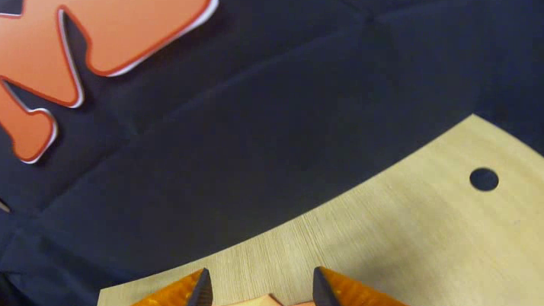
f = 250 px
So how far away from us is the point at column 267, row 275 in this picture? Reply in plain English.
35.0 cm from the camera.
what is the distance from camera to the point at column 95, row 136 minus the distance to the point at column 322, row 290
Reply in plain English.
By about 13.6 cm.
What depth would a depth sensor at the camera report for the point at column 332, row 25? Reply in plain English.
The camera is 23.1 cm from the point at column 332, row 25.
